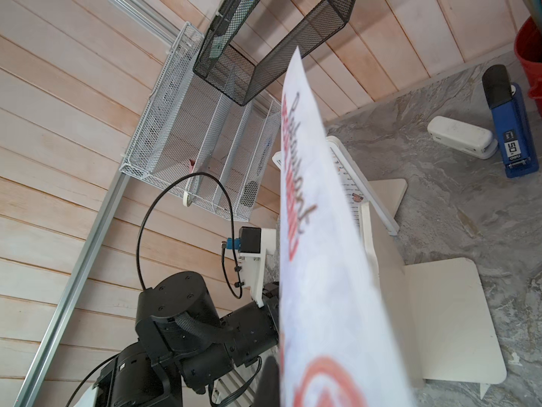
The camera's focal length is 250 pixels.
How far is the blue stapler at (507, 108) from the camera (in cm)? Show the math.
True size ~ 15.2 cm
Opposite edges: (496, 65), (524, 175)
Size in the image = sqrt((524 - 496)**2 + (175 - 65)**2) = 114 px
Depth = focal length * true size / size in the image = 250 * 15.2 / 114 = 33.3 cm
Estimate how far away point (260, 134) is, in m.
0.701
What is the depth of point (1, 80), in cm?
50.1
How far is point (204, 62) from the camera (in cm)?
53.4
